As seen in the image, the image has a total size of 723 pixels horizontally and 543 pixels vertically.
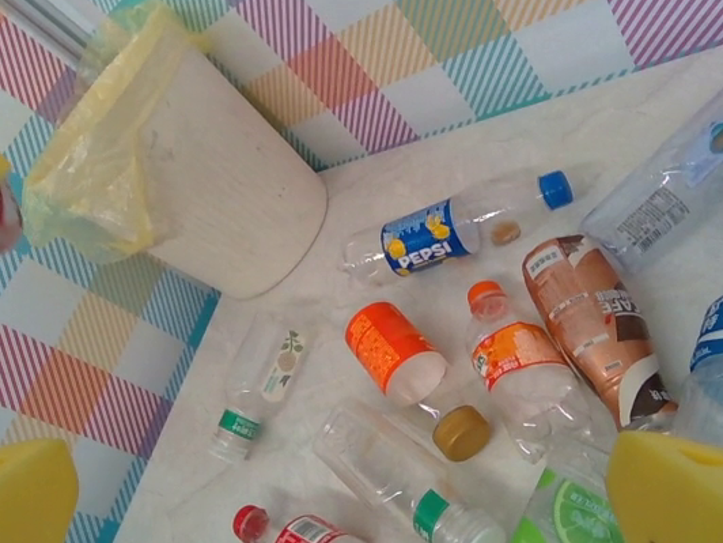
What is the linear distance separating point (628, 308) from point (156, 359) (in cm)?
64.8

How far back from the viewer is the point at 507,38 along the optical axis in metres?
0.545

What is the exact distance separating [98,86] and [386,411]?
1.847 ft

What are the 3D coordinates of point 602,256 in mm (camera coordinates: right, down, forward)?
(171, -11, 388)

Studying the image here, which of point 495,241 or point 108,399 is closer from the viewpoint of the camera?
point 495,241

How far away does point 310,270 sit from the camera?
68.3 centimetres

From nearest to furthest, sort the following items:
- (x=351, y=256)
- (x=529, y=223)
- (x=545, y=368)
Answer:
(x=545, y=368)
(x=529, y=223)
(x=351, y=256)

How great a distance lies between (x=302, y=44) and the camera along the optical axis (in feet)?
2.050

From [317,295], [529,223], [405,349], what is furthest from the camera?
[317,295]

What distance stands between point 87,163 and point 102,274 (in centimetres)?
25.9

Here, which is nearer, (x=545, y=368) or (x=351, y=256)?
(x=545, y=368)

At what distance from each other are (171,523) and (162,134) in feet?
1.419

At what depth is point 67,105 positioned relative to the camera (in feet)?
2.307

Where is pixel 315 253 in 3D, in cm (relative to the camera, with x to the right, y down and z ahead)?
(-6.0, -2.3, 69.7)

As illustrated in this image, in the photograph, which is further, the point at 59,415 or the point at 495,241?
the point at 59,415

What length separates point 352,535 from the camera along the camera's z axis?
446 mm

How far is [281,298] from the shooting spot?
69.0 cm

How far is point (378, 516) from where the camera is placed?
43.9 centimetres

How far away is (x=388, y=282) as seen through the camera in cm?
57.2

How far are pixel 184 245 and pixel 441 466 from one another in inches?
15.17

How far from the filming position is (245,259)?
2.162 feet

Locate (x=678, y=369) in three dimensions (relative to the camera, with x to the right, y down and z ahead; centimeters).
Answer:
(20.6, 6.4, 35.9)

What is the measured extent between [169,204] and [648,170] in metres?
0.455
